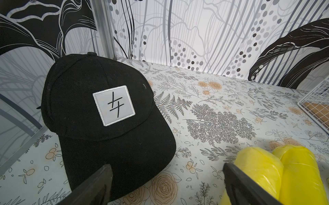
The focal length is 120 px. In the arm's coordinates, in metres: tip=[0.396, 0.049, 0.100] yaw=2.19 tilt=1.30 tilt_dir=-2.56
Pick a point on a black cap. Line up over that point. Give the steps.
Black cap: at (99, 99)
Where the gripper would land: (157, 196)
Offset right in the image ~ -0.095 m
Offset up in the image ~ 0.092 m
Image right, in the arm's axes = (cos(yaw), sin(yaw)) = (cos(2.19), sin(2.19)) = (-0.580, 0.814)
Image up, in the arm's axes = (-sin(yaw), cos(yaw)) = (-0.814, -0.580)
Move = offset right * image right + offset up * image up = -0.095 * (-0.580, 0.814) + 0.092 * (-0.814, -0.580) = (-0.020, -0.131) m
Target = tip + move = (0.396, 0.049) + (-0.020, -0.131) = (0.376, -0.082) m
Length of the move = sqrt((-0.020)**2 + (-0.131)**2) = 0.133 m
Lined up already (within 0.02 m)? 0.133 >= 0.02, so no
